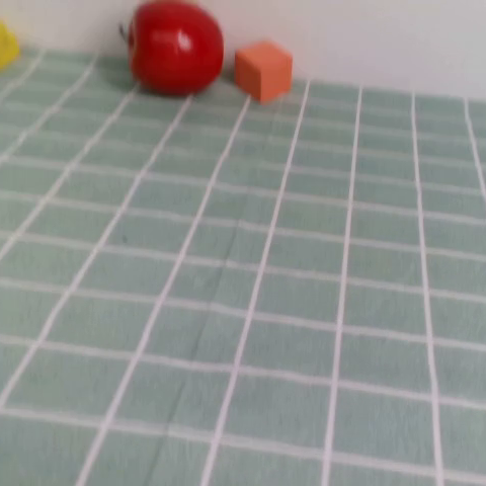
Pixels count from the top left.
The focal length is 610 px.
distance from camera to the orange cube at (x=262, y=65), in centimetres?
about 49.6 centimetres

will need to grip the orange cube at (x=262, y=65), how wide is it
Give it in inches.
about 1.9 inches

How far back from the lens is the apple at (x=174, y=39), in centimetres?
about 46.9 centimetres

